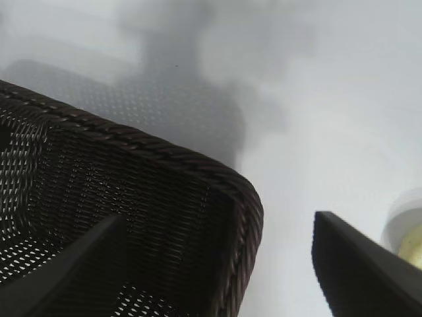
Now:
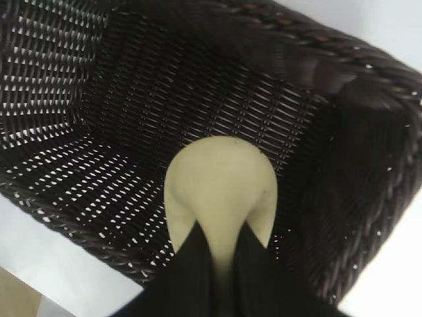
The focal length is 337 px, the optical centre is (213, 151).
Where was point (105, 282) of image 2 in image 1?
out of view
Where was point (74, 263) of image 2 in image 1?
out of view
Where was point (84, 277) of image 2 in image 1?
out of view
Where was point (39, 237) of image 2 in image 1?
out of view
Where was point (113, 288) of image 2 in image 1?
out of view
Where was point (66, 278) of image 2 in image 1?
out of view
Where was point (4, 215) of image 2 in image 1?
out of view
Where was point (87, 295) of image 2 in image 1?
out of view
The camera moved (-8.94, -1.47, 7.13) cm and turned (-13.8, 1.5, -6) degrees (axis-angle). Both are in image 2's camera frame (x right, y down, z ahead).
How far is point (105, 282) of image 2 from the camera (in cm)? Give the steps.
In image 1: out of view, so can't triangulate
Depth by eye ≈ 33.8 cm
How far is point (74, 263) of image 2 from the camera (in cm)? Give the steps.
In image 1: out of view, so can't triangulate
Depth by eye ≈ 34.4 cm
